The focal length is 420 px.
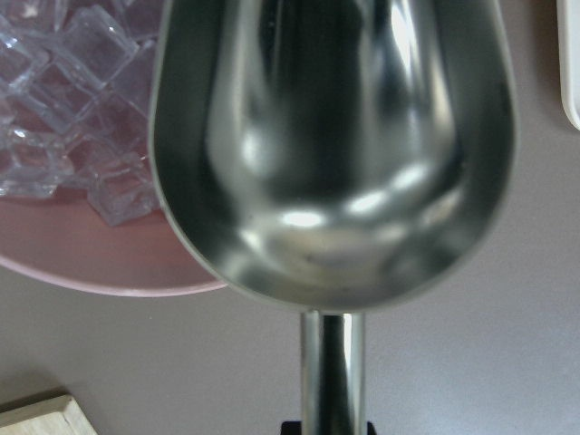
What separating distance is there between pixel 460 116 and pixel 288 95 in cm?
3.9

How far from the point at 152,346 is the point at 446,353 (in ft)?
0.67

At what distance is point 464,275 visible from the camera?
0.28 metres

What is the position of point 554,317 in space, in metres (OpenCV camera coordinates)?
(0.188, 0.073, 0.299)

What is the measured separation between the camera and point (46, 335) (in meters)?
0.27

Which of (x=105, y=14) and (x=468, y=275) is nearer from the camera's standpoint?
(x=105, y=14)

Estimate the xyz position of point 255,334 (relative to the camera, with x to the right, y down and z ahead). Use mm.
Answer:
(-24, 80, 281)

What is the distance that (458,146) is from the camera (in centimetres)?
9.1

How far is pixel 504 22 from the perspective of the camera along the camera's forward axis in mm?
227

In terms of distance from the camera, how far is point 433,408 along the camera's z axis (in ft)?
1.04

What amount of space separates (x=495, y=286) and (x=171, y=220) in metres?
0.25

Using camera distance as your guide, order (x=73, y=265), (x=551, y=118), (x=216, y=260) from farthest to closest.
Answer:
1. (x=551, y=118)
2. (x=73, y=265)
3. (x=216, y=260)

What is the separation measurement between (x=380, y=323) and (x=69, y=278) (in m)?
0.20

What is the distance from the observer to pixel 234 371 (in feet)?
0.95

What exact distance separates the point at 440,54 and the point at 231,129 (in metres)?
0.05

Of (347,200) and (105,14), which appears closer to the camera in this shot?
(347,200)

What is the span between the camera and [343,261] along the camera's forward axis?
0.08 metres

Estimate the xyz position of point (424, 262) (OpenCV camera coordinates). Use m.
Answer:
(0.028, 0.010, 0.087)

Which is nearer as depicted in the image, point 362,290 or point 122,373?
point 362,290

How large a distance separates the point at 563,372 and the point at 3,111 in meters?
0.39

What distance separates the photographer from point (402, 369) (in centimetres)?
30.3

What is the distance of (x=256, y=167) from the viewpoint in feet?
0.27

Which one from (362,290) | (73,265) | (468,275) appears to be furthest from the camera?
(468,275)
